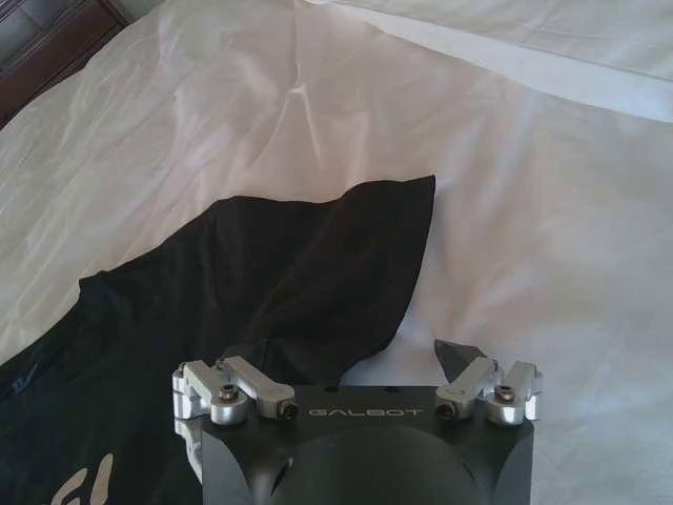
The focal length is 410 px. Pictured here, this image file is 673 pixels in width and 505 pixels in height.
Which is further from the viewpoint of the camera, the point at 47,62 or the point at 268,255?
the point at 47,62

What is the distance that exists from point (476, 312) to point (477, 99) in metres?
0.174

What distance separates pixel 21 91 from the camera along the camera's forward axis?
2.398 m

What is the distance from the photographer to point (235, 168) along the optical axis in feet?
1.333

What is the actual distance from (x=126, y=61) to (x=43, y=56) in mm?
1941

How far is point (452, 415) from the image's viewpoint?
0.122m

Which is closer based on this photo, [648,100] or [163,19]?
[648,100]

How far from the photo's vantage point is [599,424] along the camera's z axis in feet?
0.552

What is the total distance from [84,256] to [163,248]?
0.152 metres

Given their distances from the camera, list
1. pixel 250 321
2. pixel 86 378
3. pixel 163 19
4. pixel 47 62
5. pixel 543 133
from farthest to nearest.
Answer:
pixel 47 62, pixel 163 19, pixel 86 378, pixel 250 321, pixel 543 133

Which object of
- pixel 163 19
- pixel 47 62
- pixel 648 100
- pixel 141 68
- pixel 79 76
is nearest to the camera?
pixel 648 100

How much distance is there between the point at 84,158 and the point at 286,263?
1.838 feet

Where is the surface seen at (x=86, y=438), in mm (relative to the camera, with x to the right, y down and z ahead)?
(-193, 143, 321)

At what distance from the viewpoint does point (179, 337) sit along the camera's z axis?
13.19 inches

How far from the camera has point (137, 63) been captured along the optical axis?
900 mm

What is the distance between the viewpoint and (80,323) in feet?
1.344

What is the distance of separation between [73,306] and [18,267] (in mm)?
192

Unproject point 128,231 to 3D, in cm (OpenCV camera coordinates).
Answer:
(-24.0, -2.8, 48.4)

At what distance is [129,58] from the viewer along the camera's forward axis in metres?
0.961

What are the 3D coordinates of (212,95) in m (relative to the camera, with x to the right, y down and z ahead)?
(-0.167, -0.225, 0.575)

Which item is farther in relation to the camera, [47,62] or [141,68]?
[47,62]

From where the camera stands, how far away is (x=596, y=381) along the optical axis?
17.6 centimetres

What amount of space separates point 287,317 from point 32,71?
9.580ft
